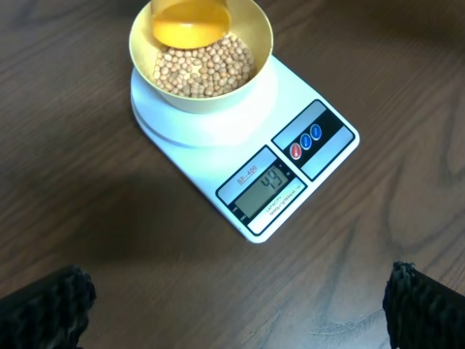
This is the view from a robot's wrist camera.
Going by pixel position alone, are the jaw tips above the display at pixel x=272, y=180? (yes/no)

No.

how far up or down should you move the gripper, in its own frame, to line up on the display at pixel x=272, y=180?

The up/down offset of the display at pixel x=272, y=180 from the tool axis, in the end effector's frame, is 5.9 cm down.

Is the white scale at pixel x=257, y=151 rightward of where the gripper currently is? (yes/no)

Yes.

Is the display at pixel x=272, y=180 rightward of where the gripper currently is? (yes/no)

Yes.

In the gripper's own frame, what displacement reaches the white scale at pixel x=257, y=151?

Measured from the fingertips in the end effector's frame, the white scale at pixel x=257, y=151 lies 1.5 cm to the right, 3.7 cm down and 20.2 cm forward.

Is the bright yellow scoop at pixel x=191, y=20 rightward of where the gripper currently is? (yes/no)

No.

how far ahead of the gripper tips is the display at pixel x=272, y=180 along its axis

About 18.6 cm, forward only.

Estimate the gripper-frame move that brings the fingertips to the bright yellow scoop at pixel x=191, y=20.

Move the gripper 4.2 cm to the left, 7.3 cm up and 22.3 cm forward.

